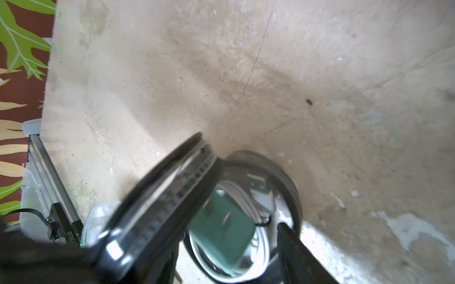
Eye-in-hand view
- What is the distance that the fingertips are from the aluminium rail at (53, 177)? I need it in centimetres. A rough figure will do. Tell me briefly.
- 45 centimeters from the fingertips.
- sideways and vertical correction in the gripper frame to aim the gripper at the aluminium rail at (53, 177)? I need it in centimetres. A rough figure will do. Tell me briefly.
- Go 37 centimeters left and 13 centimeters down.
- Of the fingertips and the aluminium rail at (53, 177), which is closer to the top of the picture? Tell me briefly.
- The aluminium rail at (53, 177) is nearer the top of the picture than the fingertips.
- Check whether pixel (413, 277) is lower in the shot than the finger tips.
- Yes.
